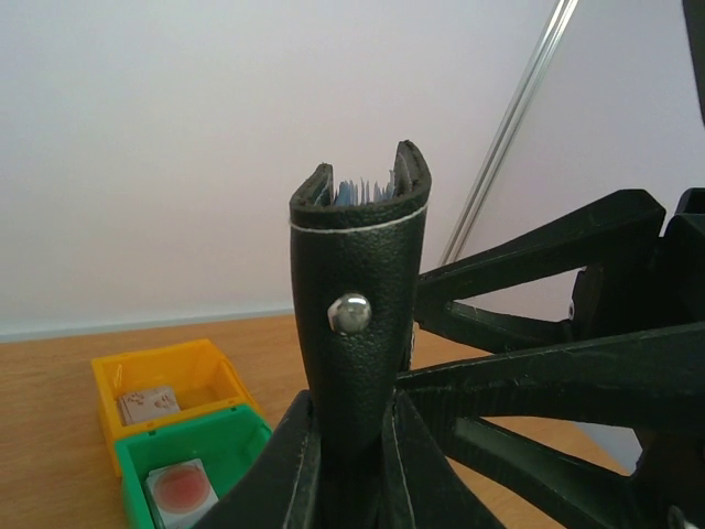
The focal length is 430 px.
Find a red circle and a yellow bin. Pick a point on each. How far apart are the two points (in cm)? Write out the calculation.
Red circle: pixel (182, 489), depth ~ 43.2 cm
Yellow bin: pixel (204, 380), depth ~ 59.8 cm
Offset across the image ~ 7.2 cm
Depth offset = 59.8 - 43.2 = 16.6 cm
Total distance = sqrt(offset across the image**2 + depth offset**2) = sqrt(7.2**2 + 16.6**2) = 18.1 cm
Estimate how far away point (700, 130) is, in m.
0.67
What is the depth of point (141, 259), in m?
0.65
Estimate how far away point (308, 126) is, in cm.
68.2
